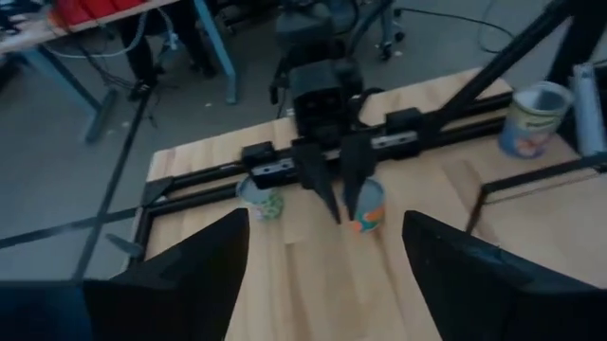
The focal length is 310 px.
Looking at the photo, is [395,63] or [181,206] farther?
[395,63]

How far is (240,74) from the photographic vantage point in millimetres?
2519

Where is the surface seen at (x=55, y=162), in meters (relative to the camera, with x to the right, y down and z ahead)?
(-1.903, -0.082, 2.311)

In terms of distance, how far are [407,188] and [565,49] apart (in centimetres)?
29.3

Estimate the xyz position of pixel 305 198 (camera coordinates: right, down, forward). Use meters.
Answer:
(0.001, 0.043, 0.526)

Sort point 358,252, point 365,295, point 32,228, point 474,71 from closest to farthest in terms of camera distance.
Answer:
point 365,295
point 358,252
point 474,71
point 32,228

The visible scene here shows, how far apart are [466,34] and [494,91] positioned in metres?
1.934

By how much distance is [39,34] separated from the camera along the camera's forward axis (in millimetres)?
1760

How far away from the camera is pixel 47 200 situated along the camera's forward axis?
2.063 m

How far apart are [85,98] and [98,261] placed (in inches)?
58.35

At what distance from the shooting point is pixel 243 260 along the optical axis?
0.097m

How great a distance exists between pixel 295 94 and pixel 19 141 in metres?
3.399

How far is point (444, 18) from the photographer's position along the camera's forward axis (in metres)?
2.334

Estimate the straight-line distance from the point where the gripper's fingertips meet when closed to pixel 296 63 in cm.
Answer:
25.6

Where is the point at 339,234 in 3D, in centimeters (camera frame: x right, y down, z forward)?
(5.1, 9.4, 47.0)

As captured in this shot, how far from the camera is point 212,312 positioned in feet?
0.236

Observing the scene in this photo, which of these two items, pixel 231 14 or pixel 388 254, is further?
pixel 231 14

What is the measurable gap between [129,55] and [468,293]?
116.43 inches

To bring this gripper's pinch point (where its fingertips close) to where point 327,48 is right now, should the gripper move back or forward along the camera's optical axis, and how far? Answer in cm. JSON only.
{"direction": "forward", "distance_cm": 20.6}

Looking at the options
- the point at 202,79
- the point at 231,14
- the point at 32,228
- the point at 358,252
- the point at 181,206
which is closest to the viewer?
the point at 358,252

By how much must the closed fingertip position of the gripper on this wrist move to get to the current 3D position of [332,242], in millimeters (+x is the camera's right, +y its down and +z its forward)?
(30, 86, 354)

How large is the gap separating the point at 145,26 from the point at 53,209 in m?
1.366

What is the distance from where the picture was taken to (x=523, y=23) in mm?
2073

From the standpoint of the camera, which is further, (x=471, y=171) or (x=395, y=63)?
(x=395, y=63)

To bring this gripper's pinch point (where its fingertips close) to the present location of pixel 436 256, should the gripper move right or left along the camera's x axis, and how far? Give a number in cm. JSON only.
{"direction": "right", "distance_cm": 2.7}

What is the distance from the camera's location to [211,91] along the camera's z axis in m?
2.449

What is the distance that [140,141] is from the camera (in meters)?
2.241
